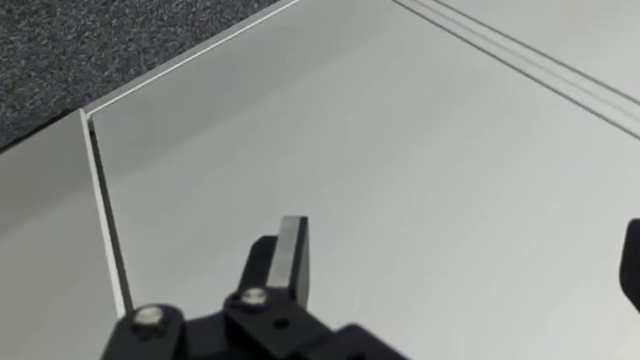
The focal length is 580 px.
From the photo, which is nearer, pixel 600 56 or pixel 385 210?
pixel 385 210

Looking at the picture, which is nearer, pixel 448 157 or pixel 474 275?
pixel 474 275

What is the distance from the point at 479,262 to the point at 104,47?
95.9 cm

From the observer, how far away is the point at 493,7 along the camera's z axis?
3.236 feet

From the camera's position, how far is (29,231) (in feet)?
3.254

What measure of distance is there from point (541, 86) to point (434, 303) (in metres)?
0.374

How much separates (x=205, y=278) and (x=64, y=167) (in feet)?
1.664

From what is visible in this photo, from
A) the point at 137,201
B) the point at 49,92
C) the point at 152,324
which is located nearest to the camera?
the point at 152,324

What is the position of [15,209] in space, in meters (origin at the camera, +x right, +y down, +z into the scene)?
(-0.541, 0.052, 1.059)

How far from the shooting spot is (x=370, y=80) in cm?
95.7

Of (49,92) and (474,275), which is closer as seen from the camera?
(474,275)

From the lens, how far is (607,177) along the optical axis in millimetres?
639

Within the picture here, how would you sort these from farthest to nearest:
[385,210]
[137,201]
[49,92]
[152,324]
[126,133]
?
[49,92] > [126,133] > [137,201] > [385,210] > [152,324]

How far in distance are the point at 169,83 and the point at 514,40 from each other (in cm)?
70.9

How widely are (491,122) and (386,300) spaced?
302 mm

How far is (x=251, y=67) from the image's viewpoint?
114.1 centimetres

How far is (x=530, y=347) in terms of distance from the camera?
0.530 metres

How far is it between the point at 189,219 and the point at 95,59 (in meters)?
0.575

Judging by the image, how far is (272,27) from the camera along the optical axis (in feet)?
4.086

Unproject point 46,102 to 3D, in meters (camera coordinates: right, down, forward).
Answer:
(-0.579, -0.166, 1.256)

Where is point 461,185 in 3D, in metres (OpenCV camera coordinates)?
(0.176, 0.007, 0.710)

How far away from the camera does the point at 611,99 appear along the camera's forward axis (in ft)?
2.367

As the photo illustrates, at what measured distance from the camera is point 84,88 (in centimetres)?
127.2
